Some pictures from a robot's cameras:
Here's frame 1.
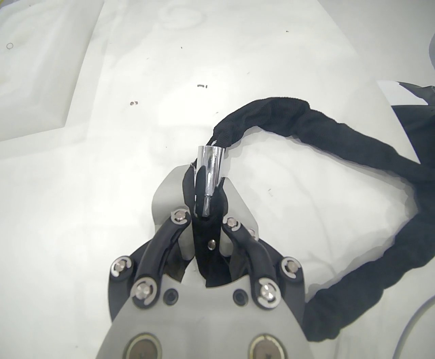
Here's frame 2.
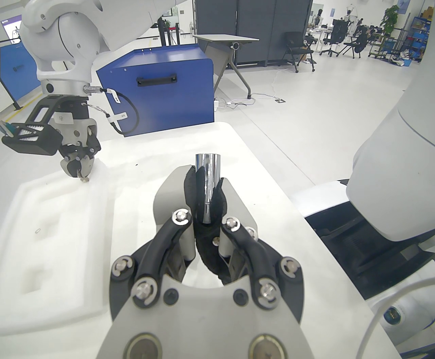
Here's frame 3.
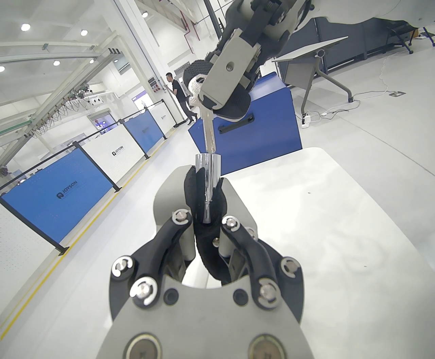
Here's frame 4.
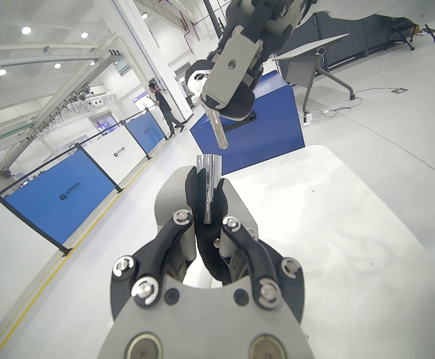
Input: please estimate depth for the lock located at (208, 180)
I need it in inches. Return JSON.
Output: {"result_in": 4.8}
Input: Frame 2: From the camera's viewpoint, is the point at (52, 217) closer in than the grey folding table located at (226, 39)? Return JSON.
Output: {"result": true}
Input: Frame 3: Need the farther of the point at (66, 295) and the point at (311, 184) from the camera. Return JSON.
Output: {"result": "point at (66, 295)"}
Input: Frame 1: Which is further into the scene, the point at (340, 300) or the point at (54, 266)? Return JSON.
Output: {"result": "point at (54, 266)"}
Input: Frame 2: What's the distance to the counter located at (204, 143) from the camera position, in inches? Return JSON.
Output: {"result_in": 22.2}
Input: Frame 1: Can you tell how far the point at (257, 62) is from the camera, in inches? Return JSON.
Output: {"result_in": 7.7}
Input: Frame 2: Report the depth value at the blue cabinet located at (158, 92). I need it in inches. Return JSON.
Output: {"result_in": 23.4}
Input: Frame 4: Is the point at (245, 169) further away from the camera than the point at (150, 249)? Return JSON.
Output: {"result": true}
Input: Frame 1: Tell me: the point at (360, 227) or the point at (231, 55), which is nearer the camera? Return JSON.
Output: {"result": "point at (360, 227)"}
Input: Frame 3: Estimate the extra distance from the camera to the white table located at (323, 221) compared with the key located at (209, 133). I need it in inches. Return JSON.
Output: {"result_in": 8.4}
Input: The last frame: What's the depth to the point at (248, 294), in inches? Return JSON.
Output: {"result_in": 2.4}
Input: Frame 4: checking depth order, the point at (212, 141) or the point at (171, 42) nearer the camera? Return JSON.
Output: {"result": "point at (212, 141)"}
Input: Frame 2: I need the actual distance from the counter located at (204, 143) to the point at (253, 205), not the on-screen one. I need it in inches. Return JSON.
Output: {"result_in": 11.6}
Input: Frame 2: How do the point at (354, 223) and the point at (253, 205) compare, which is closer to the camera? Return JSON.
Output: {"result": "point at (253, 205)"}
